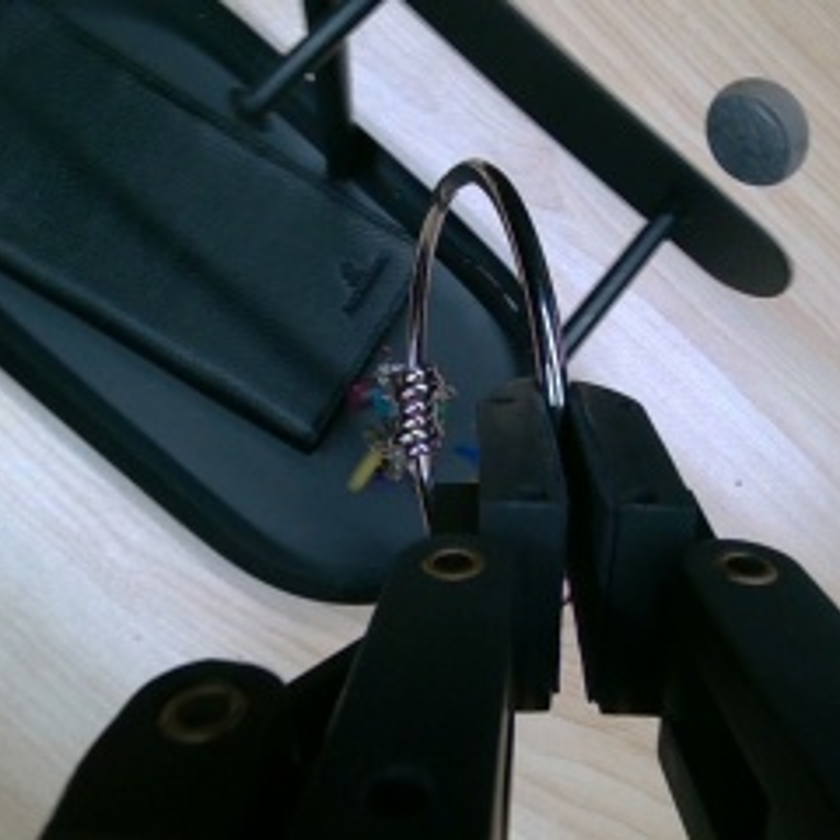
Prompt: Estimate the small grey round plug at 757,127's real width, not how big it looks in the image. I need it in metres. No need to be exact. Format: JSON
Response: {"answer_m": 0.05}

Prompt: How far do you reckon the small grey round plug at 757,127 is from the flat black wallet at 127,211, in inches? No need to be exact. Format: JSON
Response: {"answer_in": 11}

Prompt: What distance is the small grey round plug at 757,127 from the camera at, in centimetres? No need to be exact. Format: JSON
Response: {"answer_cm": 34}

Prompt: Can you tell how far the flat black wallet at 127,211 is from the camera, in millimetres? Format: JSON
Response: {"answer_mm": 304}

